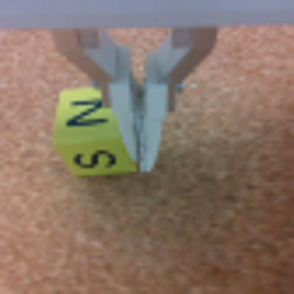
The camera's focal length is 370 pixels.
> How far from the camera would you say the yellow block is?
It's roughly 0.218 meters from the lens.
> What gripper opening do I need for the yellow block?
Probably around 0.039 meters.
